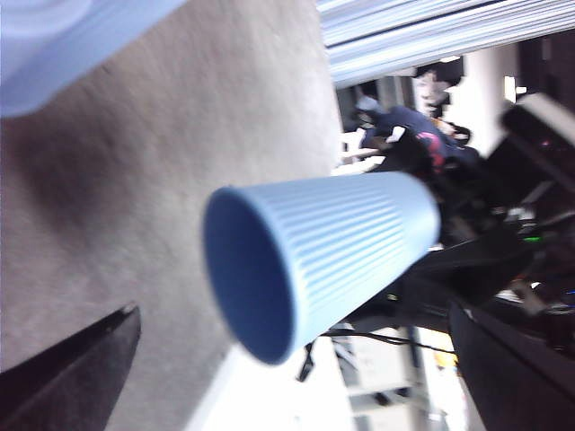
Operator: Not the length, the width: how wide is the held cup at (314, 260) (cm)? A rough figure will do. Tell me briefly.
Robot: 6 cm wide.
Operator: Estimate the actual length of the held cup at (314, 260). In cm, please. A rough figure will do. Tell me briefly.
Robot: Approximately 10 cm.
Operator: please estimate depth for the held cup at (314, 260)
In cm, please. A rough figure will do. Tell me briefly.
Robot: Looks like 14 cm.
